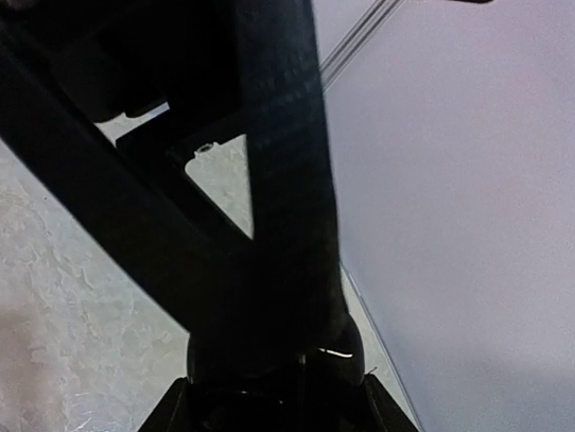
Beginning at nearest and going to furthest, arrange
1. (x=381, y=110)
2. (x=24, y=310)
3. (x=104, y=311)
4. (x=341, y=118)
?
(x=24, y=310) → (x=104, y=311) → (x=381, y=110) → (x=341, y=118)

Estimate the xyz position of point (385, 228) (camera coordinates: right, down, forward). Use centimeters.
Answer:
(17.1, 2.2, 61.8)

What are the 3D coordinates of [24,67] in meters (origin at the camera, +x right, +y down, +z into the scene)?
(-0.043, -0.025, 0.045)

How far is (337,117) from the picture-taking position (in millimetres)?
710

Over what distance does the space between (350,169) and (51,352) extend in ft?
1.888

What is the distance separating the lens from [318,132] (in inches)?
2.06

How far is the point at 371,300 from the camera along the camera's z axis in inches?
24.72

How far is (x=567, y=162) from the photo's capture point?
401mm

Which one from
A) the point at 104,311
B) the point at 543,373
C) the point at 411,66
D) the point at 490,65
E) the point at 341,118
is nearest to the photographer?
the point at 104,311

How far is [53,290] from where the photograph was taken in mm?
313

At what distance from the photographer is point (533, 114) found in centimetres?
43.8

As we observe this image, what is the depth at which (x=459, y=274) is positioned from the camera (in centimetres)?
51.5

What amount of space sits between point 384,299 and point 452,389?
7.79 inches

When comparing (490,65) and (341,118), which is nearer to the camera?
(490,65)

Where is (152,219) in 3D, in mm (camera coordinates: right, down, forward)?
(-21, 1, 54)

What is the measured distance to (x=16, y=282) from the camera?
28.9cm

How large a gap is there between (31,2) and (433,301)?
1.967ft

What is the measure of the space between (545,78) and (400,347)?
0.495 metres

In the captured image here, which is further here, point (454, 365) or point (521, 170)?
point (454, 365)

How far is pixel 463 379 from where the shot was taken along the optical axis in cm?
48.8

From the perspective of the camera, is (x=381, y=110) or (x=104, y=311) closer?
(x=104, y=311)

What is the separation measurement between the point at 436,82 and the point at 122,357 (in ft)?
1.990

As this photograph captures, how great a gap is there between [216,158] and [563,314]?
603 millimetres
